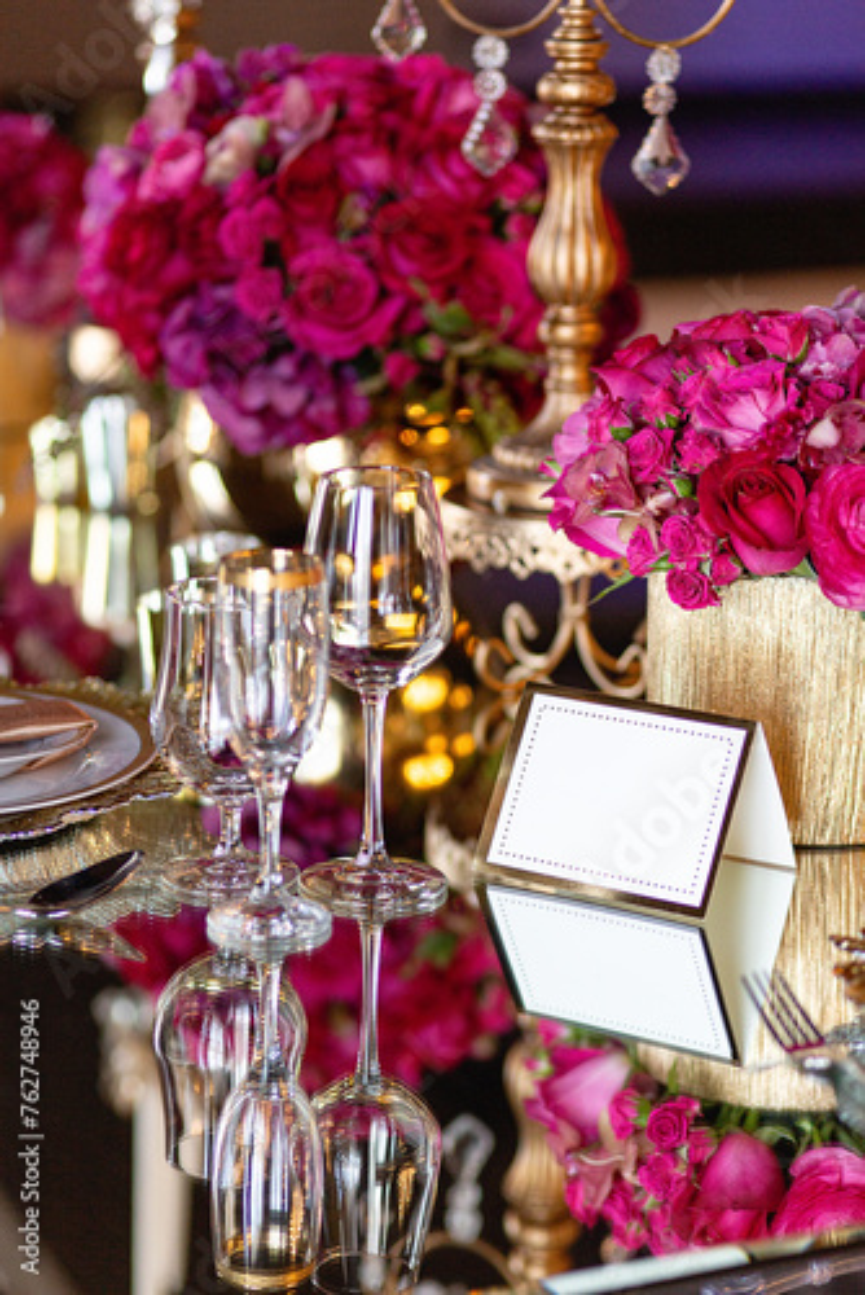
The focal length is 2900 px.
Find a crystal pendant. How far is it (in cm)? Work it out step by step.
Pixel: (488, 120)
Opposite edges: (488, 177), (490, 37)
Size in the image = sqrt((490 - 488)^2 + (177 - 37)^2) = 140 px
Physical size: about 9.1 cm
Distance = focal length * physical size / size in the image = 2900 * 9.1 / 140 = 188.5 cm
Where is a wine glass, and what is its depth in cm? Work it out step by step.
Pixel: (379, 653)
Opposite edges: (379, 918), (384, 467)
Size in the image = sqrt((384 - 379)^2 + (918 - 467)^2) = 451 px
Physical size: about 21.6 cm
Distance = focal length * physical size / size in the image = 2900 * 21.6 / 451 = 138.9 cm
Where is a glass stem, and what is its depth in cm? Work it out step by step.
Pixel: (374, 778)
Opposite edges: (371, 861), (376, 690)
Size in the image = sqrt((376 - 371)^2 + (861 - 690)^2) = 171 px
Physical size: about 8.5 cm
Distance = focal length * physical size / size in the image = 2900 * 8.5 / 171 = 144.2 cm
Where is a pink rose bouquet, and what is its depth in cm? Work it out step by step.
Pixel: (319, 244)
Opposite edges: (91, 192), (630, 317)
Size in the image = sqrt((630 - 91)^2 + (317 - 192)^2) = 553 px
Physical size: about 39.8 cm
Distance = focal length * physical size / size in the image = 2900 * 39.8 / 553 = 208.7 cm
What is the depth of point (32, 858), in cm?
144.6
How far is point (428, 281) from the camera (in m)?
2.069
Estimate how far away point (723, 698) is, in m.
1.462
